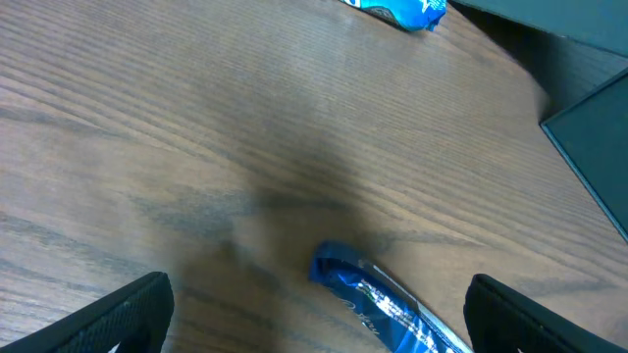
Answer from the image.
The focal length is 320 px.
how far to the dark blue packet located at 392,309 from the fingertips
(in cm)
Around 10.6cm, I'd say.
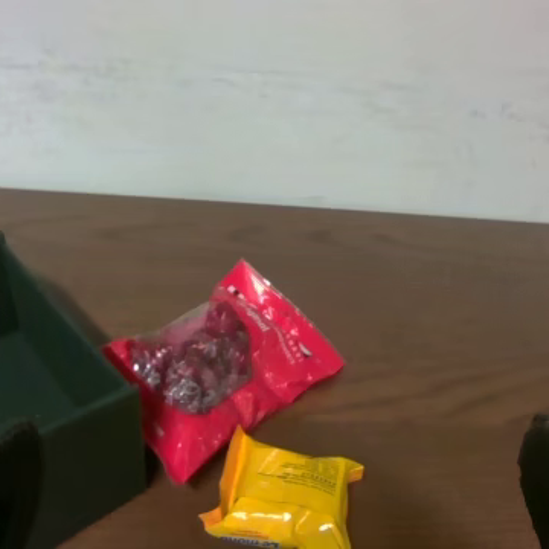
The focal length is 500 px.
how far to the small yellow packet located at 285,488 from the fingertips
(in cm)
Around 17.2cm, I'd say.
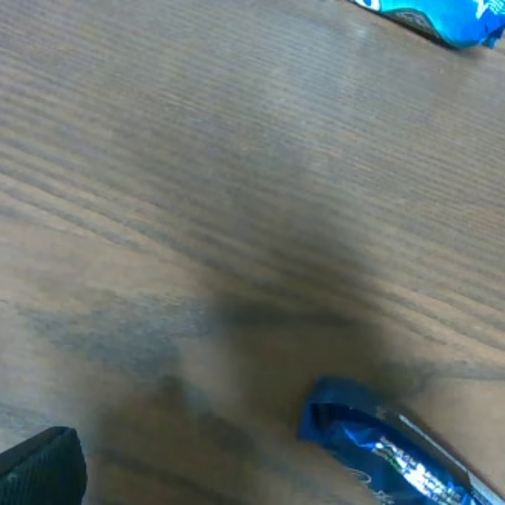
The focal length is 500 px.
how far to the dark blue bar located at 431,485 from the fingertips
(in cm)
Around 9.6cm, I'd say.
